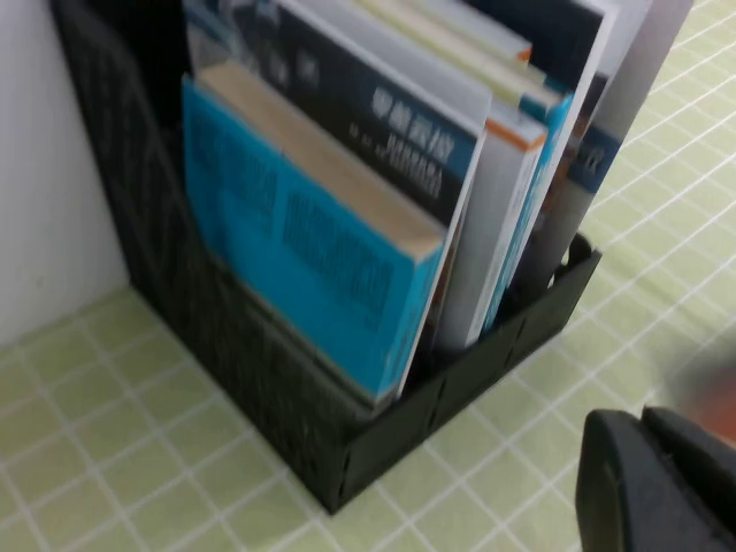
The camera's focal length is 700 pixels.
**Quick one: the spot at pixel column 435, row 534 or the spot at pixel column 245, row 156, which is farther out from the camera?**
the spot at pixel column 435, row 534

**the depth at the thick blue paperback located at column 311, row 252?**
14.4 inches

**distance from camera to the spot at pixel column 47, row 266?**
21.1 inches

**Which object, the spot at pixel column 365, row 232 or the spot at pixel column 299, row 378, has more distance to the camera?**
the spot at pixel column 299, row 378

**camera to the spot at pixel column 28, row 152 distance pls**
18.1 inches

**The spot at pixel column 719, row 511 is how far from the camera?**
3.5 inches

